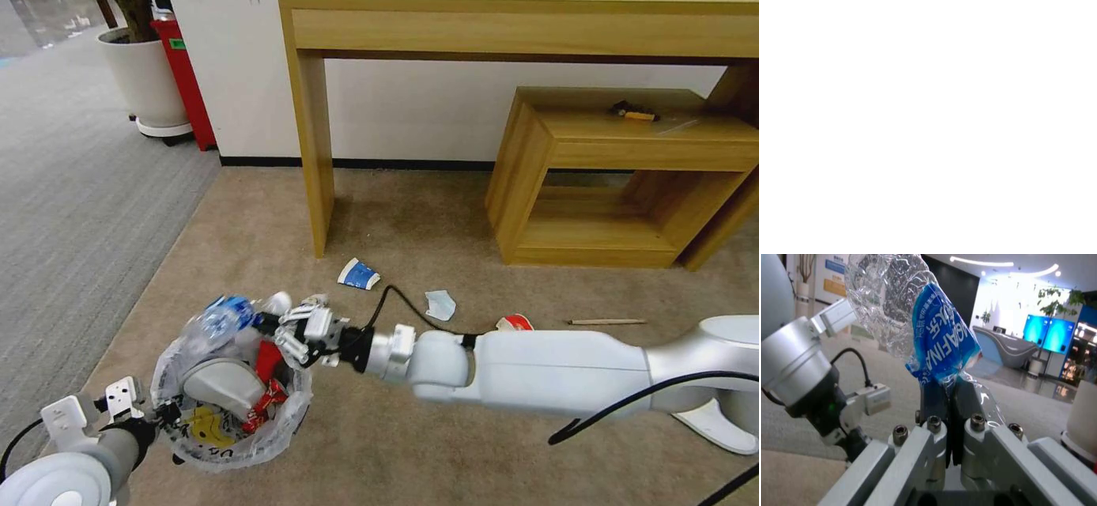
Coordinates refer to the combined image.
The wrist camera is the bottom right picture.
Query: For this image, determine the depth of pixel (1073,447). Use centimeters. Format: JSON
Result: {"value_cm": 138.4}
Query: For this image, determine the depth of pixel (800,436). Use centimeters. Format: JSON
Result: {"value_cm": 79.7}
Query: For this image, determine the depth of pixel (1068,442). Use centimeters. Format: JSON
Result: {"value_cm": 142.2}
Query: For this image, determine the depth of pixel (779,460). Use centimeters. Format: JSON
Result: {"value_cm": 66.0}
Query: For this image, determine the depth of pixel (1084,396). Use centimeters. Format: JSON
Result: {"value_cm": 132.9}
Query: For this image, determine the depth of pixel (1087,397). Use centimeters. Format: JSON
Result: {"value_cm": 130.4}
